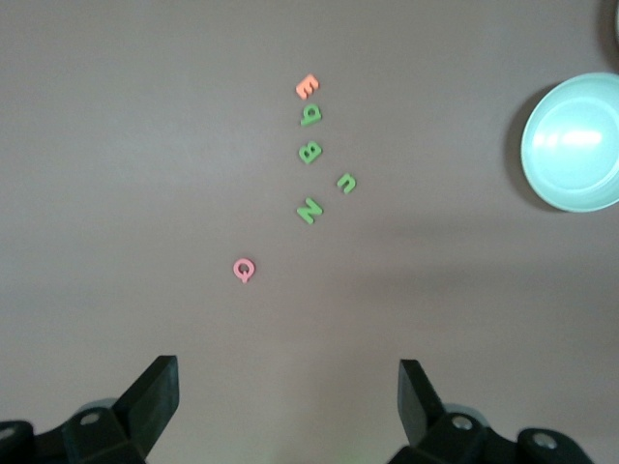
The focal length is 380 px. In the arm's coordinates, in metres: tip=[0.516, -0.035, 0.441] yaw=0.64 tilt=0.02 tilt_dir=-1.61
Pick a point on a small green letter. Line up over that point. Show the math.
Small green letter: pixel (306, 213)
Spot straight below the gripper: (310, 246)
Gap right in the image ≈ -0.006 m
Gap up in the image ≈ 0.054 m
Image right, in the arm's axes = (cos(yaw), sin(yaw)) = (cos(0.64), sin(0.64)) = (0.802, 0.597)
Image up, in the arm's axes = (-sin(yaw), cos(yaw)) = (-0.597, 0.802)
Move = gap right × image right + gap up × image up = -0.006 × (0.802, 0.597) + 0.054 × (-0.597, 0.802) = (-0.037, 0.040) m
New position = tip + move = (0.516, -0.035) + (-0.037, 0.040) = (0.479, 0.005) m
Distance to move = √((-0.037)² + 0.040²) = 0.054 m
Lined up before the move (within 0.02 m)? 0.054 ≥ 0.02, so no
